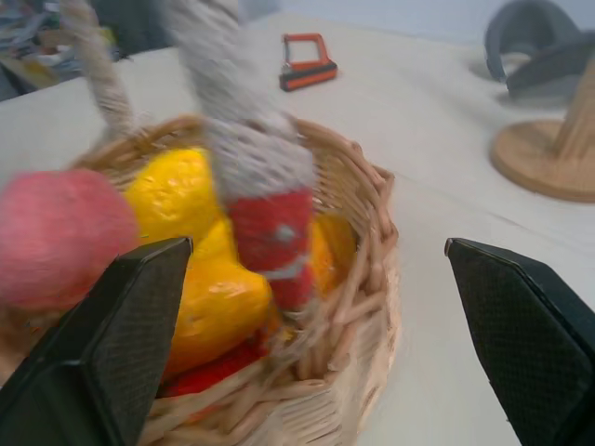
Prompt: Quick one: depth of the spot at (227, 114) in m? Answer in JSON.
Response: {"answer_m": 0.079}

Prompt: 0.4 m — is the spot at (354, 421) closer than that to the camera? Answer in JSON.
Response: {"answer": true}

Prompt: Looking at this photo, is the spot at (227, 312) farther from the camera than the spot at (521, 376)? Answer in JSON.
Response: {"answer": true}

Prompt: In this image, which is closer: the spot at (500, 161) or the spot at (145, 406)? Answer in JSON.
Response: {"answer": "spot at (145, 406)"}

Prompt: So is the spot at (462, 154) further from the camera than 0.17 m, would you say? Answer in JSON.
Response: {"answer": true}

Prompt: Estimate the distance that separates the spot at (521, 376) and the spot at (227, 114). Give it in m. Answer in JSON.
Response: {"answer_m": 0.079}

